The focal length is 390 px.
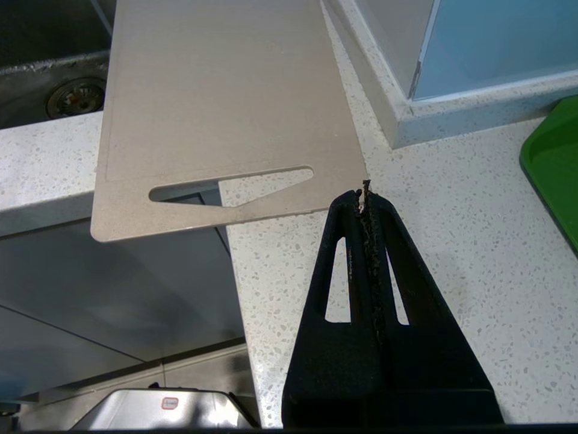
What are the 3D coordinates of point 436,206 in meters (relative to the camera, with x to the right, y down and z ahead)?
(0.132, -0.009, 0.336)

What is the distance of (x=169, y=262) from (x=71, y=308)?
0.206 m

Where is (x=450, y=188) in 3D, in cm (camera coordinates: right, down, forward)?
(14.7, -2.6, 34.3)

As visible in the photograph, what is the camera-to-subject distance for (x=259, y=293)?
1.011ft

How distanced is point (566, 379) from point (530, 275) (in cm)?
8.0

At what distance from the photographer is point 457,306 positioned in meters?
0.292

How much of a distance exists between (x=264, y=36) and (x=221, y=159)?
16.8cm

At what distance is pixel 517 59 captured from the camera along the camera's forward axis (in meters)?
0.316

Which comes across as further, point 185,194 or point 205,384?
point 205,384

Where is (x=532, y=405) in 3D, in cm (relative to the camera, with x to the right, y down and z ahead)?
(17.1, 13.3, 25.5)

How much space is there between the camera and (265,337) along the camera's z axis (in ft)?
0.954

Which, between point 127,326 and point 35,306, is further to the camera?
point 127,326

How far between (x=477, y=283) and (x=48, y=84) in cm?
84.1

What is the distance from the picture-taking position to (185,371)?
3.909ft

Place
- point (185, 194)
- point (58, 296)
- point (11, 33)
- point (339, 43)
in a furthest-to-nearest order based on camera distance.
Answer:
point (11, 33), point (58, 296), point (339, 43), point (185, 194)

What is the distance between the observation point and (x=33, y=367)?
33.75 inches

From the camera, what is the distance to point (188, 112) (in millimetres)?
396

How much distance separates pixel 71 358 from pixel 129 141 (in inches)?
27.10

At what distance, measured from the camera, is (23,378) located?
2.990 feet

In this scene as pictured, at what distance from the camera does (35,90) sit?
780mm

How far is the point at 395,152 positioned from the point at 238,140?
151 mm

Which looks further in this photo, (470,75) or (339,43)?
(339,43)

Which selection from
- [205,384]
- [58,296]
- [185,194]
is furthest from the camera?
[205,384]
